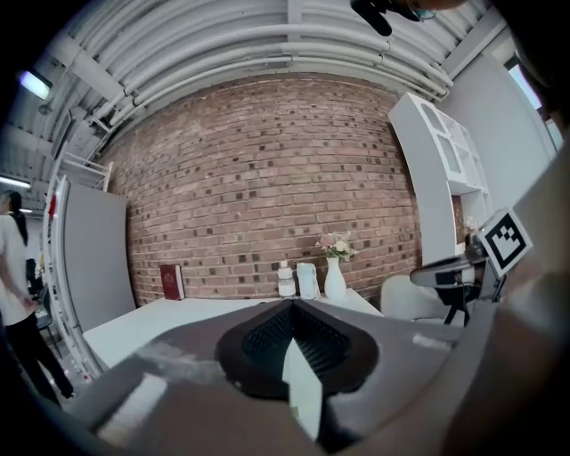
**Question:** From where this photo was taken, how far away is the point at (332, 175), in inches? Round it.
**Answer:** 29 in

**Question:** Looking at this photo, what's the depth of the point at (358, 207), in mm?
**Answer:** 719 mm

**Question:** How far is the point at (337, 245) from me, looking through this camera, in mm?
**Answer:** 537 mm

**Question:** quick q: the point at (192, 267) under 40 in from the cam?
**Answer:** yes

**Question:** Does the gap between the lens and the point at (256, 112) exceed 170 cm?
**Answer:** no

